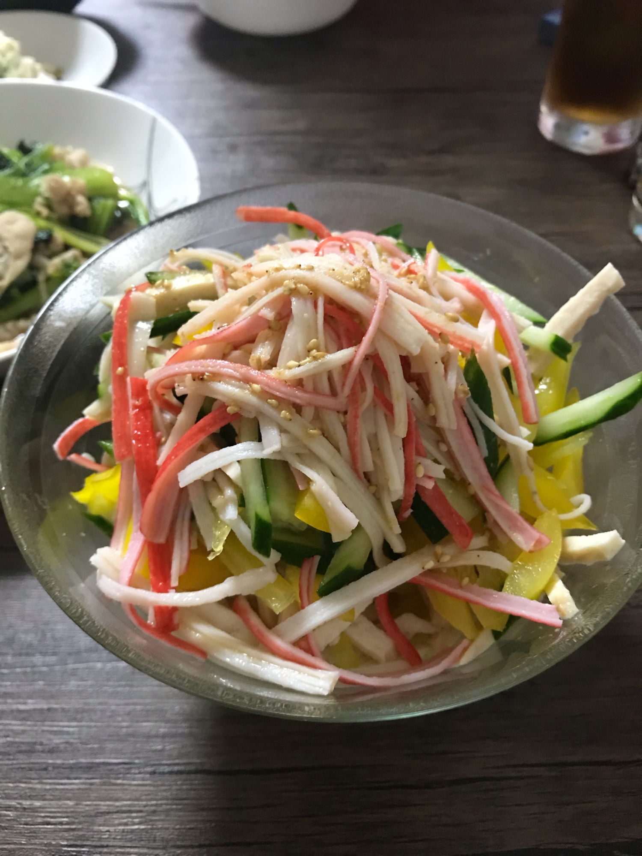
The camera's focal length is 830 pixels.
> Is the separation between the sliced yellow pepper at pixel x=536, y=561 and the camera under 15cm?
no
> Is the separation between the green cucumber slice at pixel x=256, y=493 and the camera under 40cm?
yes
> Is the separation between the point at x=316, y=607 and the camera under 10cm?
no
> Is the separation between the point at x=501, y=546 and the camera under 22cm?
no
> Is the separation between the point at x=370, y=332 and the camera under 60cm?
yes
> Is the separation between the point at x=448, y=586 and the camera under 13cm?
no
> how far is it the point at x=501, y=546 to the green cucumber slice at pixel x=256, y=493
Use a full sentence.
Between the point at x=501, y=546 and the green cucumber slice at pixel x=256, y=493, the distance is 8.7cm.
